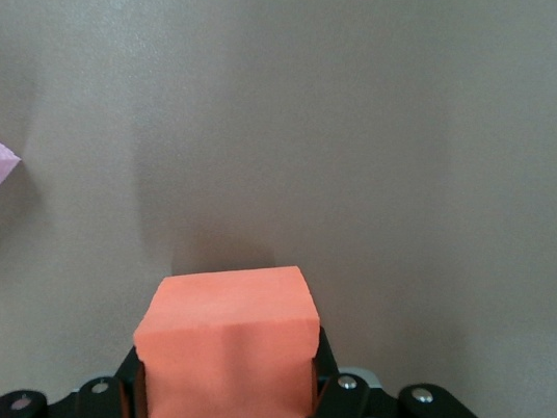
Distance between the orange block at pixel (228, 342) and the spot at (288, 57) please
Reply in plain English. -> Around 12.8 centimetres.
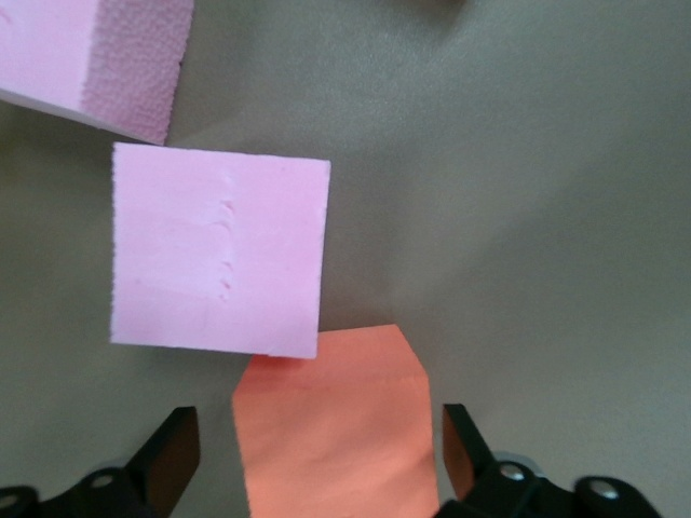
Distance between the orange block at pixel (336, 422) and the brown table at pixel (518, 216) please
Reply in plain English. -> Around 12.0 centimetres.
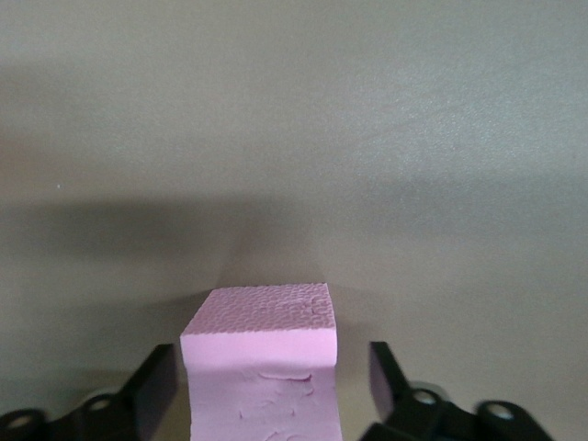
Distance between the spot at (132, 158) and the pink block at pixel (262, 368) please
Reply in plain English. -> Around 12.3 centimetres.
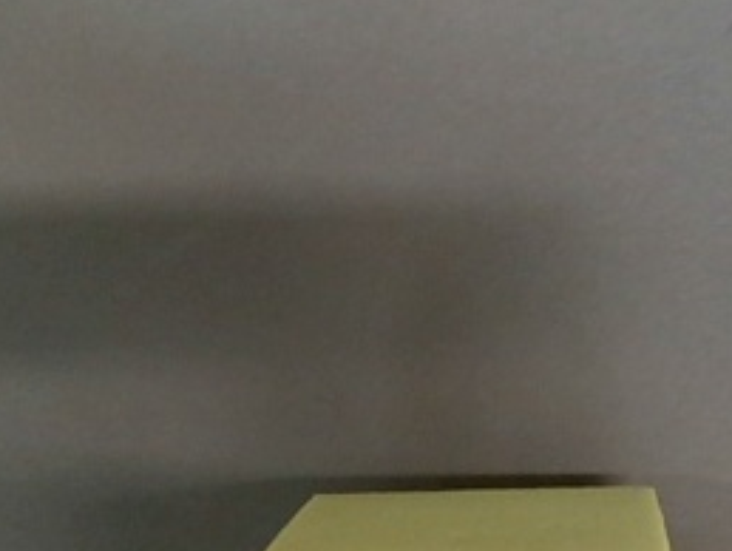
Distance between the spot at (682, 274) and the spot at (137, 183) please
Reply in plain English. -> Around 10.3 centimetres.
